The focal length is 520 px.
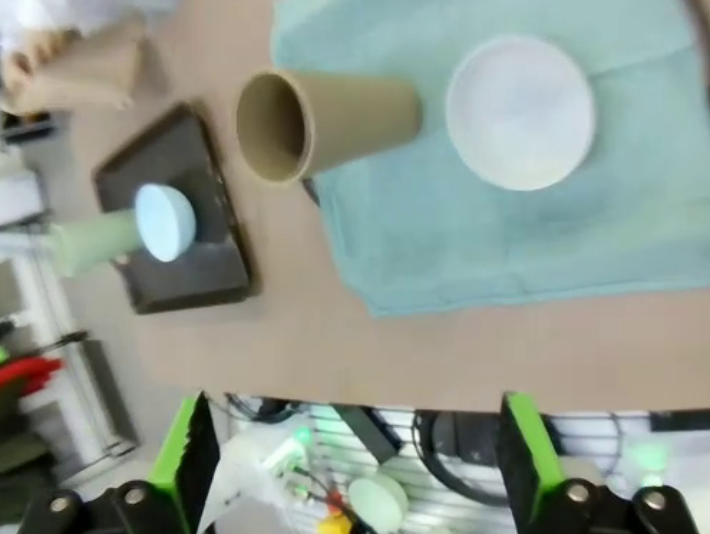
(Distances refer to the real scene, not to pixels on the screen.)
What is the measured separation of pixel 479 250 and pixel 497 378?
0.156 metres

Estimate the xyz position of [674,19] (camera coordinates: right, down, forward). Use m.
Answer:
(0.228, -0.173, 0.291)

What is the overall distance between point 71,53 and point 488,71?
19.28 inches

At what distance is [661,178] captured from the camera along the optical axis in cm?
32.8

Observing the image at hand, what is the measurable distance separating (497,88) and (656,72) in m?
0.125

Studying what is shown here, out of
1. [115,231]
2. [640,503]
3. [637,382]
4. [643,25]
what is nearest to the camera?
[640,503]

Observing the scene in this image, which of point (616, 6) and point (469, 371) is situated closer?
point (616, 6)

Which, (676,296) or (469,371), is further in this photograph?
(469,371)

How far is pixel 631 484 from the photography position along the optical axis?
57.6 centimetres

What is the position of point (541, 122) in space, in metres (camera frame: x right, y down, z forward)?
(0.144, -0.110, 0.375)

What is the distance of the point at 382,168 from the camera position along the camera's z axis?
0.480m

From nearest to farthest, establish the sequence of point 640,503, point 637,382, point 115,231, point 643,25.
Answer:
point 640,503
point 643,25
point 637,382
point 115,231

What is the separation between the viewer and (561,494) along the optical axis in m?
0.094

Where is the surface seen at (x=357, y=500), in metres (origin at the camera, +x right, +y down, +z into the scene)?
(0.008, 0.390, 0.818)

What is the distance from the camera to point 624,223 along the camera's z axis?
14.48 inches

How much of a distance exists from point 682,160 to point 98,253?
27.19 inches

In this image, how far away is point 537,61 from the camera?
358 mm

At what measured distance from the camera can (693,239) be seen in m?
0.332

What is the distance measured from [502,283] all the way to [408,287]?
0.321ft

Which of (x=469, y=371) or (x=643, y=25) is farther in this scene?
(x=469, y=371)

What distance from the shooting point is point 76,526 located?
8.3cm

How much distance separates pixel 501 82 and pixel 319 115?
15.6 centimetres

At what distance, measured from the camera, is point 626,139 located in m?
0.339
